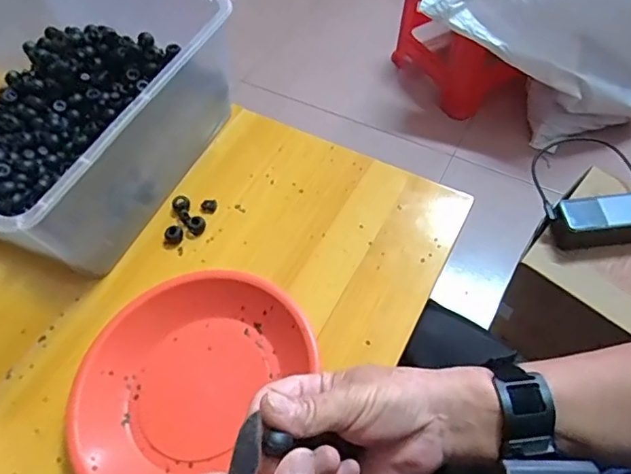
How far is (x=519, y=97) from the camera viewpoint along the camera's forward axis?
1.100 m

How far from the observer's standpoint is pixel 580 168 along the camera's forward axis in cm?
111.2

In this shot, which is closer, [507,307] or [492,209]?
[507,307]

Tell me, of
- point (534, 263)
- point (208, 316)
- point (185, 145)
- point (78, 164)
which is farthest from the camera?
point (534, 263)

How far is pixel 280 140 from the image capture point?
2.016 ft

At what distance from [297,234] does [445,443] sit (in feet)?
0.883

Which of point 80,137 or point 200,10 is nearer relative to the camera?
point 200,10

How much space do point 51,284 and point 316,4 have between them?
131.4 centimetres

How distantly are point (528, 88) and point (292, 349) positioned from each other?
0.859 meters

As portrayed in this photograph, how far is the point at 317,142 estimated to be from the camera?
0.612 metres

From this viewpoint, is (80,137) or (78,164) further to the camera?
(80,137)

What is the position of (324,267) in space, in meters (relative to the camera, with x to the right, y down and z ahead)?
(0.010, 0.029, 0.531)

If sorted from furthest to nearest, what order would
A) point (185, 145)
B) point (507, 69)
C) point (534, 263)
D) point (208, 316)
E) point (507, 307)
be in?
point (507, 69) > point (507, 307) > point (534, 263) > point (185, 145) > point (208, 316)

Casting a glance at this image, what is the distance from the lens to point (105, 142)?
0.457 m

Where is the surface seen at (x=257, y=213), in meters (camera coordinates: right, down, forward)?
(-0.059, -0.026, 0.573)

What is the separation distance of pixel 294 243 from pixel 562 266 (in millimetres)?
382

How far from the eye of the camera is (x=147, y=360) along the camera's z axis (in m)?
0.503

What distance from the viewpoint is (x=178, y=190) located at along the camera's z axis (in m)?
0.584

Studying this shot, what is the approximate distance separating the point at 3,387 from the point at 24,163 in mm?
220

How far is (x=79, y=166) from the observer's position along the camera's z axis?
17.34 inches

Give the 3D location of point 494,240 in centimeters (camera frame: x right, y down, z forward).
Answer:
(37.5, 0.7, 107.6)

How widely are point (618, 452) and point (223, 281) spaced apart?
344mm

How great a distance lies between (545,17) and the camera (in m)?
0.950
